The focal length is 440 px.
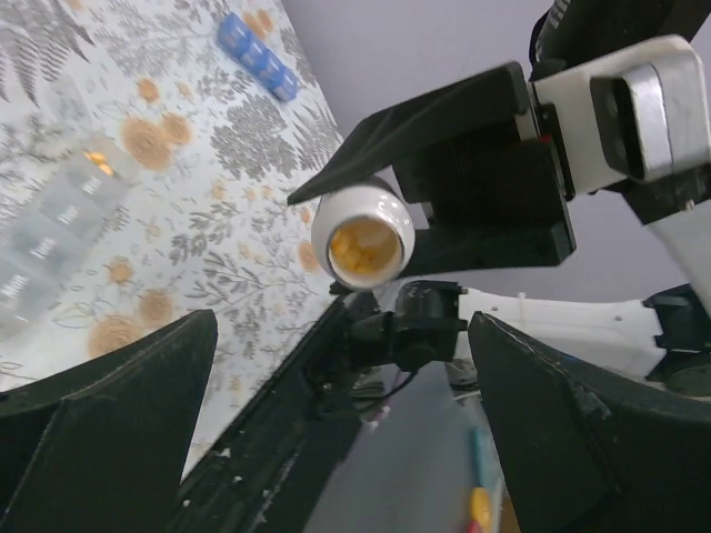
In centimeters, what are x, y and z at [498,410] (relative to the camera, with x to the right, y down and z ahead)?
(4.3, 3.9, 12.2)

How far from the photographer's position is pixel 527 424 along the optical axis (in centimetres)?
10.3

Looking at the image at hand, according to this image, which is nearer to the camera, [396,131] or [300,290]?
[396,131]

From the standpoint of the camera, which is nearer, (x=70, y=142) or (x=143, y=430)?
(x=143, y=430)

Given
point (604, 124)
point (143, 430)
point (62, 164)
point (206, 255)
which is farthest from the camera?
point (206, 255)

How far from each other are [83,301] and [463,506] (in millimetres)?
669

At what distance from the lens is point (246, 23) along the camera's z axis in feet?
1.77

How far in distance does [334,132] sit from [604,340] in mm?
461

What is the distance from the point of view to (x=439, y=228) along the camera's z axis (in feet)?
0.87

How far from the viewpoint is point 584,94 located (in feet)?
0.62

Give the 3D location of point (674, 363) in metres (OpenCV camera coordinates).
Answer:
(0.309, 0.088, 0.406)

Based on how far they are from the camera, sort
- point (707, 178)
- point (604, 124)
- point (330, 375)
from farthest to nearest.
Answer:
point (330, 375)
point (604, 124)
point (707, 178)

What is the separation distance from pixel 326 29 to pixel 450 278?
0.46m

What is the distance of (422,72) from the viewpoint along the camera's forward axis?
643mm

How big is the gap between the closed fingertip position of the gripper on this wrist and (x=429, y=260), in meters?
0.10

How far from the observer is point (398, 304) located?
1.593 ft

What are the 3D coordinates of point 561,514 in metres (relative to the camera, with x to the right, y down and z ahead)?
(0.043, 0.049, 0.087)

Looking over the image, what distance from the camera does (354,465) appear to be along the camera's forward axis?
1.618 ft

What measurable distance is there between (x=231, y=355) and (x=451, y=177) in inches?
9.76

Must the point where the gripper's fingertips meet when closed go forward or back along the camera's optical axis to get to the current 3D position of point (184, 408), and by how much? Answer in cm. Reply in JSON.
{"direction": "back", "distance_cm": 2.7}

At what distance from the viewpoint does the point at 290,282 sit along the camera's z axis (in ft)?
1.58

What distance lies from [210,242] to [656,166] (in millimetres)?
337

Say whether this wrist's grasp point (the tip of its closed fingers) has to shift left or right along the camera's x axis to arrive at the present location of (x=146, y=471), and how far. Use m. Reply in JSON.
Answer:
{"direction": "left", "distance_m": 0.045}

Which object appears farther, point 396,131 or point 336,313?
point 336,313

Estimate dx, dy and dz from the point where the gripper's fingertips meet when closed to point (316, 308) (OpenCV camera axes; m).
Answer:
(-0.034, 0.026, 0.358)

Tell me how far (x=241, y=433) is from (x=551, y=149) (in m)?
0.32

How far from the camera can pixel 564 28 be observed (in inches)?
9.14
